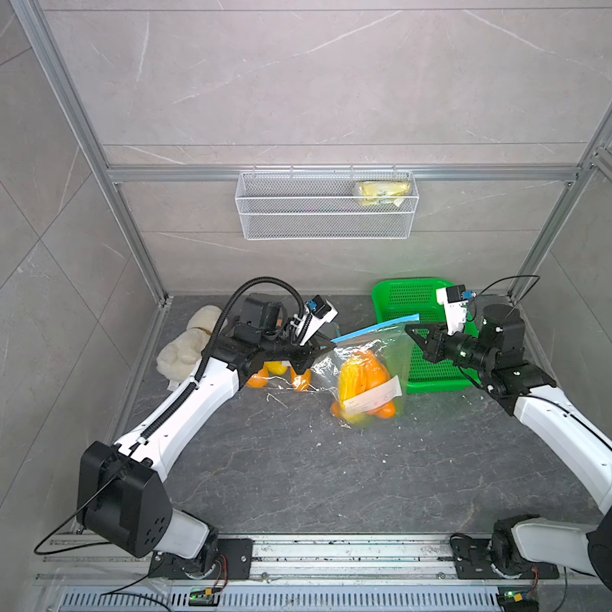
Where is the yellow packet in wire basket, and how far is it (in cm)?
(374, 193), 86.4 cm
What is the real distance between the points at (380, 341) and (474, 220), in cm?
53.3
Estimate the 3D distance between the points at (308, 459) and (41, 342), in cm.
62.6
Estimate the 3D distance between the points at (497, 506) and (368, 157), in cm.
86.7
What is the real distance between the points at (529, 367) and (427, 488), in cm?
40.0
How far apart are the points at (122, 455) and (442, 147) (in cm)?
91.2
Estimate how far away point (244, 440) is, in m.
0.92
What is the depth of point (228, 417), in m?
0.96
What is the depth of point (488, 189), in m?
0.99
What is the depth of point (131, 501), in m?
0.41
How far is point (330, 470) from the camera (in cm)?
86.9
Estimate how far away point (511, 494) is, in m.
0.84
